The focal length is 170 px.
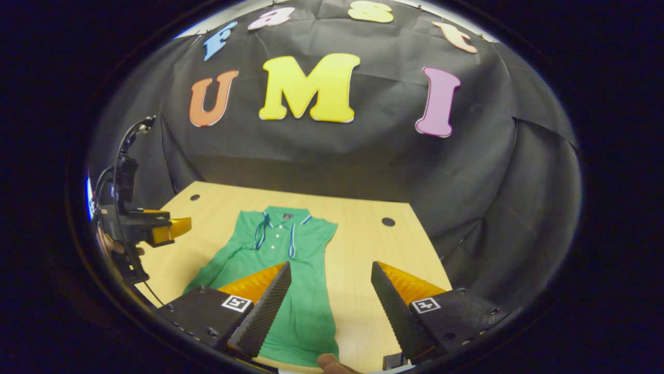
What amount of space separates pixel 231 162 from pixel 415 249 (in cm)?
79.4

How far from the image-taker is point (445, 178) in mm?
564

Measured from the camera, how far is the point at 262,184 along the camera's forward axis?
0.68 meters

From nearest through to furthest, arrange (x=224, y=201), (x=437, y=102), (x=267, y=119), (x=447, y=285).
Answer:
1. (x=447, y=285)
2. (x=437, y=102)
3. (x=267, y=119)
4. (x=224, y=201)

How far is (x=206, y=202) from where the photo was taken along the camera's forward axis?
1.806 feet

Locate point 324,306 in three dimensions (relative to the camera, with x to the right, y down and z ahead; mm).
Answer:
(-17, 274, 270)

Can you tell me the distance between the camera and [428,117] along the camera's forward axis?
0.44 meters

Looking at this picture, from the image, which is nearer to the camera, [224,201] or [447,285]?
[447,285]

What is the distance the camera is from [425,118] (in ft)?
1.47

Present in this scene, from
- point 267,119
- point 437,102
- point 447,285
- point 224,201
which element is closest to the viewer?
point 447,285

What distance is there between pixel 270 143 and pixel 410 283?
62.0 centimetres

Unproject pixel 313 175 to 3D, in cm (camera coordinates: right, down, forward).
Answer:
(-7.8, -6.8, 63.3)

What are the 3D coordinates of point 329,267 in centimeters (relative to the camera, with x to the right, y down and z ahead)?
(-1.0, 21.9, 37.9)

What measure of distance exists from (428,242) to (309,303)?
1.403ft

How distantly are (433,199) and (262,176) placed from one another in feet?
2.42

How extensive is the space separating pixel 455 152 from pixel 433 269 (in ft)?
1.58

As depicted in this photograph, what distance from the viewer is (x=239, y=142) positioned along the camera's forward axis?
562 millimetres

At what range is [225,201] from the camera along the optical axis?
0.58 meters

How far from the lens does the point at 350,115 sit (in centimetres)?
49.1

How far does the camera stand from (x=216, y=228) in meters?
0.43

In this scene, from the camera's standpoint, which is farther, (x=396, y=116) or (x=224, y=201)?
(x=224, y=201)

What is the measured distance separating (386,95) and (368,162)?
283 millimetres

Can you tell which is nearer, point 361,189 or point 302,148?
point 302,148
